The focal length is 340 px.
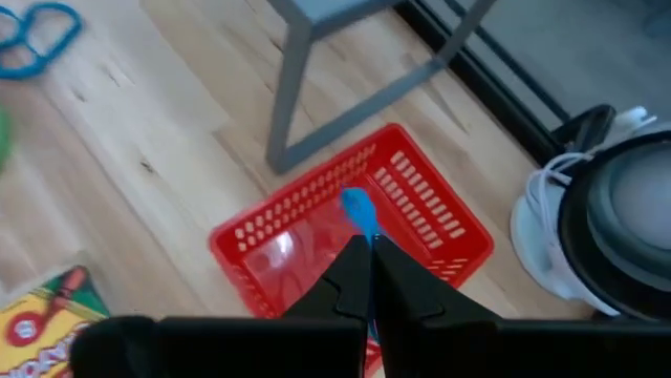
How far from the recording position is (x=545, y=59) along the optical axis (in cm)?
180.6

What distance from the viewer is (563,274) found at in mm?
275

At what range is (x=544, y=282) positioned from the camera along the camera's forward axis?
0.291 m

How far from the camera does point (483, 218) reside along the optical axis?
30.8 centimetres

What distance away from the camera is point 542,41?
186.0cm

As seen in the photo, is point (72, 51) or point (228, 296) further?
point (72, 51)

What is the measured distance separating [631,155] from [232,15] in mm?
324

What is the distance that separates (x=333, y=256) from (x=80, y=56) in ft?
0.822

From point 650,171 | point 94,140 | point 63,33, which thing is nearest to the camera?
point 650,171

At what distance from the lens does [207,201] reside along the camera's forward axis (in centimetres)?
24.8

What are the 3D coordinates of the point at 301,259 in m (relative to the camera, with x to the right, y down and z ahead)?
(-0.025, 0.051, 0.249)

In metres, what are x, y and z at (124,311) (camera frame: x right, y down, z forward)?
(-0.131, 0.075, 0.210)

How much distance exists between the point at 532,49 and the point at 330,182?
6.646 ft

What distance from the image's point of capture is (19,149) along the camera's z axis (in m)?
0.227

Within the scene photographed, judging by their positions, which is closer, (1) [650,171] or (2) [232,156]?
(1) [650,171]

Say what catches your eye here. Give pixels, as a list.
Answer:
- blue rubber band [360,210]

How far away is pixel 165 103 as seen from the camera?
267 millimetres

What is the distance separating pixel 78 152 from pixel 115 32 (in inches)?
4.40
